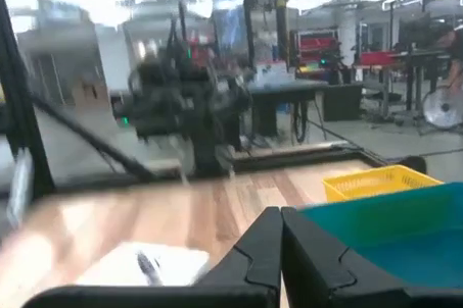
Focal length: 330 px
### Along the gripper's pointing direction, how far is the fingertip plane from the blue bin seen at (446, 235) (cm)? Tell me briefly.
Around 29.2 cm forward.

### What translation, sideways and vertical only, points the jaws at the blue bin seen at (446, 235) (cm)? Reply in plain English.
Needs 25.8 cm right and 19.4 cm down to point at the blue bin seen at (446, 235).

